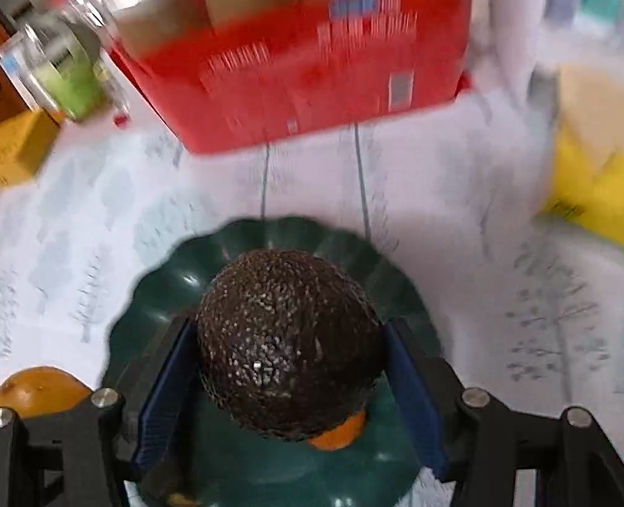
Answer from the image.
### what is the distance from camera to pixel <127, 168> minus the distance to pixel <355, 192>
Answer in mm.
65

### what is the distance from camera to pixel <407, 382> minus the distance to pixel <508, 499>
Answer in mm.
49

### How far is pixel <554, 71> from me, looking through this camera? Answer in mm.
218

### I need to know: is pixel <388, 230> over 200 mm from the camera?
yes

